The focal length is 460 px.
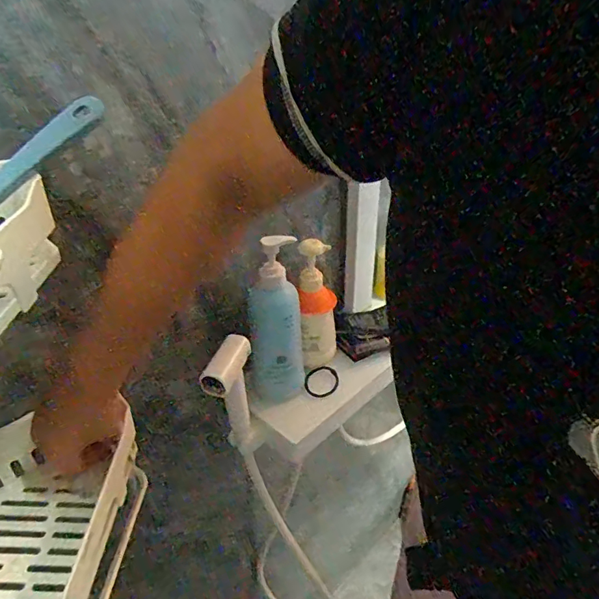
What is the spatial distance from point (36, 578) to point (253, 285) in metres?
0.351

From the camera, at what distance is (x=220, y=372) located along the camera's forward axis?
51.2cm

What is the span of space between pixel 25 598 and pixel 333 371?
44.4cm

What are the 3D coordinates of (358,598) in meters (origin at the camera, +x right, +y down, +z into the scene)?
(0.186, 0.952, 1.456)

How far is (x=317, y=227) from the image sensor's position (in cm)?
67.5

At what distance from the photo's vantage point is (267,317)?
56.6cm

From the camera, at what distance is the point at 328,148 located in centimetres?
30.5

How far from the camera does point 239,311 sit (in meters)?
0.546

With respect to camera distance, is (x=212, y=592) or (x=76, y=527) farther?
(x=212, y=592)

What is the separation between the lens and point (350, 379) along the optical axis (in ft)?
2.189

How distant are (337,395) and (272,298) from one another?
0.603 feet

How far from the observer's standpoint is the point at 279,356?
0.594 meters

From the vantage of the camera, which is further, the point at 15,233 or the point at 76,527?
the point at 76,527

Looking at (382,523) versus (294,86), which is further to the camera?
(382,523)

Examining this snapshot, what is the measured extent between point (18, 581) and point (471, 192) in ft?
1.581

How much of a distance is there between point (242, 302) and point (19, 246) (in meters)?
0.262

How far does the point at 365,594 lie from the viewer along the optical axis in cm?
146.7

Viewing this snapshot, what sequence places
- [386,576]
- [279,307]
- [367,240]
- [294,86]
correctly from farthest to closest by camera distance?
[386,576] > [367,240] > [279,307] > [294,86]

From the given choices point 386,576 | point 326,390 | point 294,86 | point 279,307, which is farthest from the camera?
point 386,576

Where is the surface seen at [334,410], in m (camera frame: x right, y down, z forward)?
(0.047, 0.151, 0.628)

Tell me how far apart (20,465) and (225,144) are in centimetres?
38.7

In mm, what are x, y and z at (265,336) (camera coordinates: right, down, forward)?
(-44, 47, 573)

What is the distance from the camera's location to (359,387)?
65.8 centimetres
